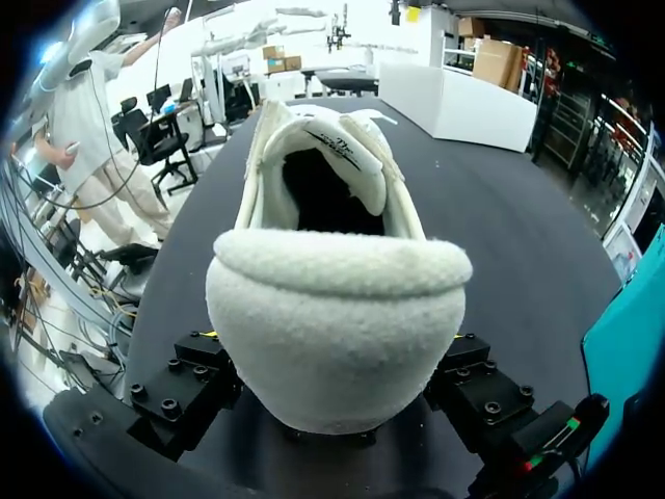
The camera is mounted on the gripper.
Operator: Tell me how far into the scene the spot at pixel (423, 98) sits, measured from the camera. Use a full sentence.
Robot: The spot at pixel (423, 98) appears at a camera distance of 34.2 centimeters.
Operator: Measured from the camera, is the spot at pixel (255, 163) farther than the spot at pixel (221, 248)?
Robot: yes
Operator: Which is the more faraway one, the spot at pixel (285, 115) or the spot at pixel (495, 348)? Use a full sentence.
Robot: Comparing the spot at pixel (285, 115) with the spot at pixel (495, 348), the object at greater depth is the spot at pixel (495, 348).
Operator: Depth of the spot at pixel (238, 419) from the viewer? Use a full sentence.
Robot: The distance between the lens and the spot at pixel (238, 419) is 9.2 centimeters.
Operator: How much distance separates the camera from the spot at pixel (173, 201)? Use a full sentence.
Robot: Relative to the camera, the spot at pixel (173, 201) sits at a depth of 157.5 centimeters.
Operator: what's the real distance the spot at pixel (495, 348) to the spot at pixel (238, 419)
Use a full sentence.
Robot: Going straight from the spot at pixel (495, 348) to the spot at pixel (238, 419) covers 17.7 centimeters.
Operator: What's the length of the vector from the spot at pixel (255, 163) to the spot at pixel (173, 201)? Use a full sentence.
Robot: As the crow flies, the spot at pixel (255, 163) to the spot at pixel (173, 201) is 208.1 centimeters.
